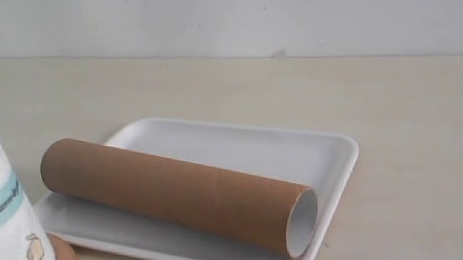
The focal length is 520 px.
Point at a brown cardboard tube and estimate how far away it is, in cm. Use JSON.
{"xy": [268, 213], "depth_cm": 35.4}
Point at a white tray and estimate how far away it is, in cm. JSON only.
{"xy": [315, 159], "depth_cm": 49.2}
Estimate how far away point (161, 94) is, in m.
0.672
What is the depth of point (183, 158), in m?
0.524
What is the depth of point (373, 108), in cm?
56.4
